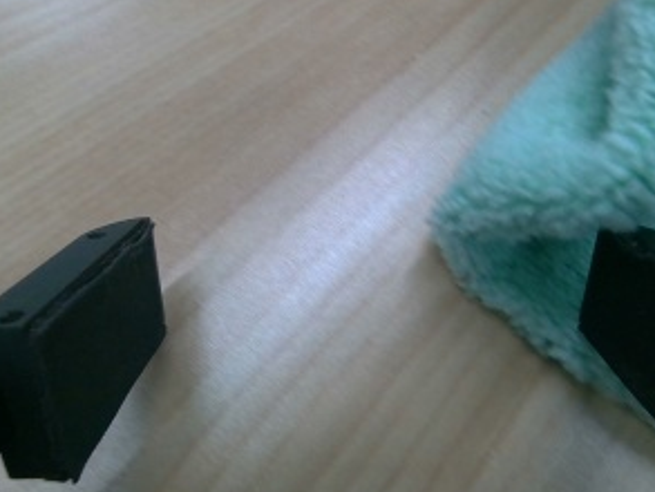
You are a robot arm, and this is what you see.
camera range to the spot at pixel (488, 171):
93 mm
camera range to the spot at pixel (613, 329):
82 mm
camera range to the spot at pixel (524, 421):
99 mm
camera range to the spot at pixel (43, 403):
62 mm
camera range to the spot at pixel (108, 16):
137 mm
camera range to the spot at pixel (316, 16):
141 mm
